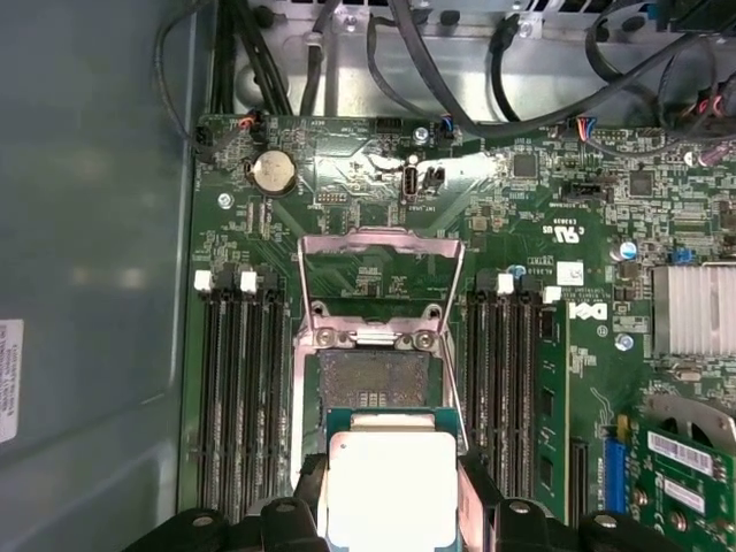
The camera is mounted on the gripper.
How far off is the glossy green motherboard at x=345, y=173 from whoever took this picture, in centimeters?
22.4cm.

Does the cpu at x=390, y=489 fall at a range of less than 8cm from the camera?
No.

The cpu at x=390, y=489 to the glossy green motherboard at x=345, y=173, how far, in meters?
0.144m.

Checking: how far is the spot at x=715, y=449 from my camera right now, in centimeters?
15.7cm.

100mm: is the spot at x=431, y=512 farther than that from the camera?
Yes.

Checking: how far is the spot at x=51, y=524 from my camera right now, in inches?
5.1in.

